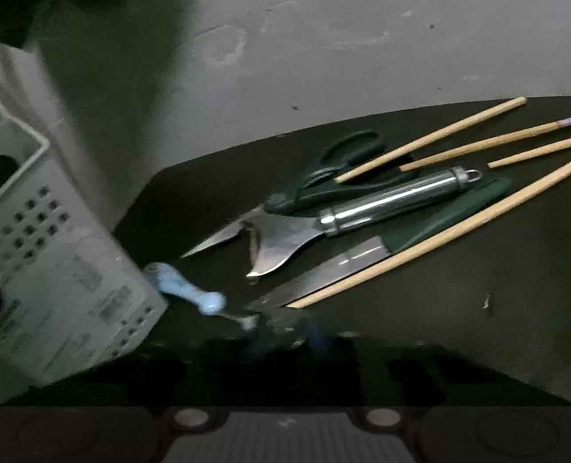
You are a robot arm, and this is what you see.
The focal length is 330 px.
the surface at (55, 295) distance to camera (inches) = 6
the surface at (435, 164) distance from lens (inches) = 9
the surface at (154, 71) range from camera (inches) = 13
measured depth of the surface at (493, 247) (inches) = 6
sensor-to-surface at (454, 300) distance (inches) = 6
estimated 3D distance, the surface at (455, 20) to the surface at (493, 247) (inches) = 9
distance from camera to the surface at (92, 144) (inches) = 17
depth to the surface at (455, 20) (inches) = 9
